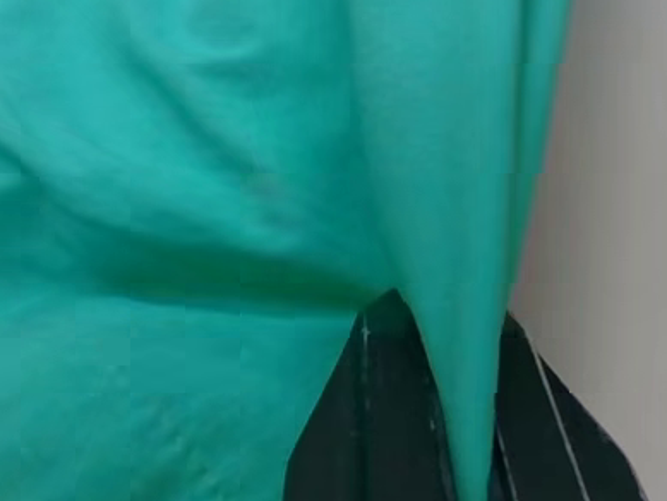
depth from camera for the surface at column 470, row 392
In millimeters, please. Roughly is fine. Digits only.
67

I'm checking: the surface at column 295, row 292 further than 70 millimeters from the camera? (yes/no)
Yes

I'd like the distance from the camera to the surface at column 96, row 491. In millimeters, please. Roughly is fine. Digits only.
88

Can you tell how far the surface at column 271, row 349 is from the camera, in millimeters? Roughly is fine. Digits only.
94

Report the depth value at the surface at column 501, row 119. In millimeters, please. Roughly is fine. Digits only.
71

depth from camera for the surface at column 302, row 265
In millimeters, please. Roughly is fine. Digits only.
93

